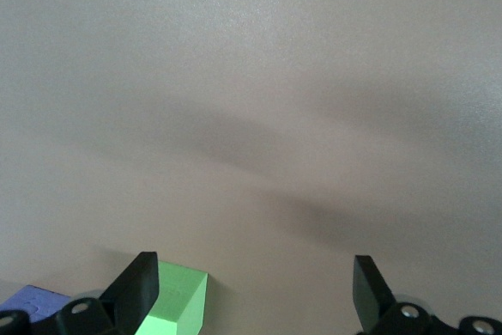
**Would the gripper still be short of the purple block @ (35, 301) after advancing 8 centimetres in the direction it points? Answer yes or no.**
yes

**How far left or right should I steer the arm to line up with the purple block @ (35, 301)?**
Approximately 22.7 centimetres to the left.

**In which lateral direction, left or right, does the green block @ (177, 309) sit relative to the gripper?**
For the green block @ (177, 309), it's left.

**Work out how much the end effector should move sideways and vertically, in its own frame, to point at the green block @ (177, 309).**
The gripper should go 6.6 centimetres to the left and 7.0 centimetres down.

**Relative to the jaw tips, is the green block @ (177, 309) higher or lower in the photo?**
In the photo, the green block @ (177, 309) appears lower than the jaw tips.

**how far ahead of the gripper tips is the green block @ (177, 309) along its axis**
8.1 centimetres in the pointing direction.

